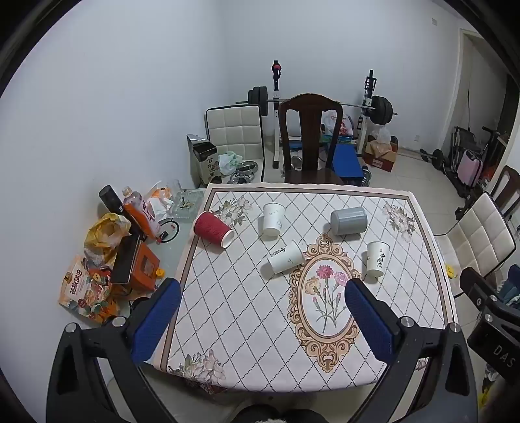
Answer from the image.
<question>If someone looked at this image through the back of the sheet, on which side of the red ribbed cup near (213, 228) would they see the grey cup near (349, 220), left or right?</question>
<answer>left</answer>
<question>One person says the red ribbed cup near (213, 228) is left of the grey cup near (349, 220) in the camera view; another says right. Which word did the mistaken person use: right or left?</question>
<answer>right</answer>
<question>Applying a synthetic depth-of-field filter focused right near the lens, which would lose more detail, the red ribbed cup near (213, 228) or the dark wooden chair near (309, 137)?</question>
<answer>the dark wooden chair</answer>
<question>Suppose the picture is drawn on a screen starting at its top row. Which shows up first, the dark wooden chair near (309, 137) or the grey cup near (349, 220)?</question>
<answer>the dark wooden chair</answer>
